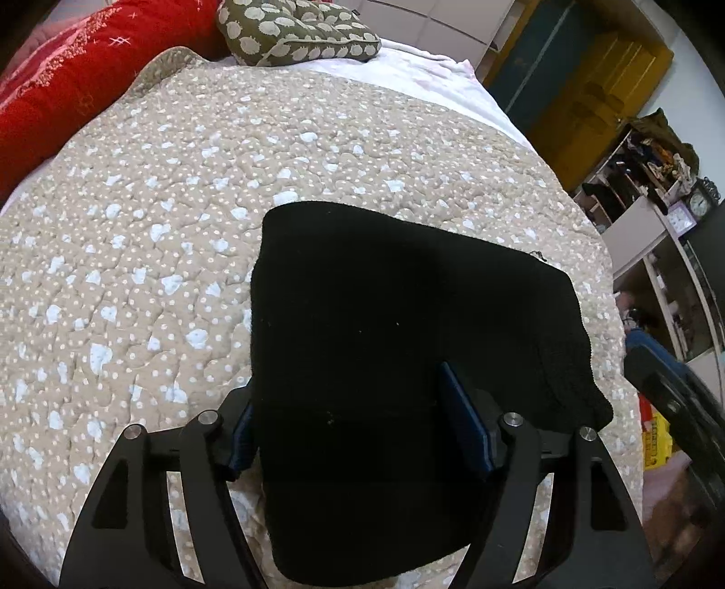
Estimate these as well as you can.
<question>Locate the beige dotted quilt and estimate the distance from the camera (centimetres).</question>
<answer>(x=136, y=248), 13.4 centimeters</answer>
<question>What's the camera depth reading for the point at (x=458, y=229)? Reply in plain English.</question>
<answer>From the look of it, the point at (x=458, y=229) is 22.8 centimeters from the camera.</answer>
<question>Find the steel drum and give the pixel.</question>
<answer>I can't see the steel drum here.</answer>
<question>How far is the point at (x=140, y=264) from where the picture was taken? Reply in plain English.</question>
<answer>Measured from the camera, the point at (x=140, y=264) is 13.1 centimeters away.</answer>
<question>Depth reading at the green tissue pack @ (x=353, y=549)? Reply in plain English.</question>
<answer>I don't see any green tissue pack in this image.</answer>
